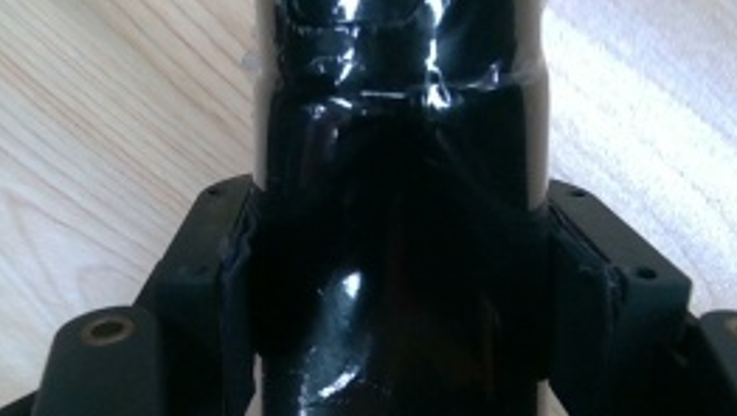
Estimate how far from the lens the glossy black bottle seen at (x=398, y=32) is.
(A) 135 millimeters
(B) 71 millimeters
(B)
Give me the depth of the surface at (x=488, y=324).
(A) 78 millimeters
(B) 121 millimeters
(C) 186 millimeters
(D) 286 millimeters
(A)
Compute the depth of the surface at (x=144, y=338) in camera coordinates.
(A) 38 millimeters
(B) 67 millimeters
(B)
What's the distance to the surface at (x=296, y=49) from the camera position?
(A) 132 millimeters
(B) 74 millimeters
(B)
